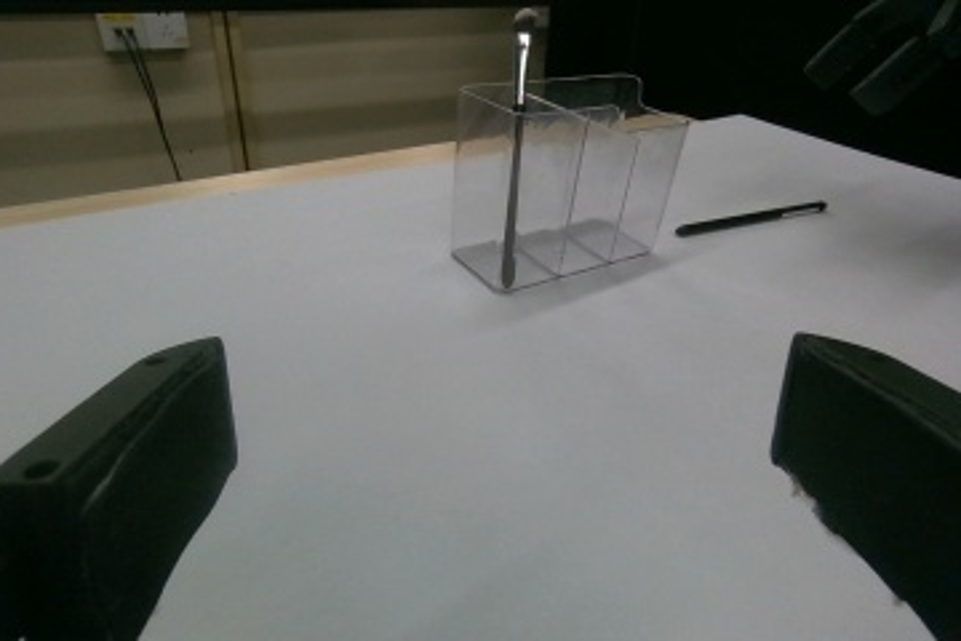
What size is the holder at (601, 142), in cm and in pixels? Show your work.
Physical size ≈ 13.2 cm
Edges: (455, 182), (671, 182)
Size in pixels = 671 - 455 = 216 px
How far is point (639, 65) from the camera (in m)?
1.42
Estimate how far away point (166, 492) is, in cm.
7.2
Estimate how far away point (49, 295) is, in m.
0.31
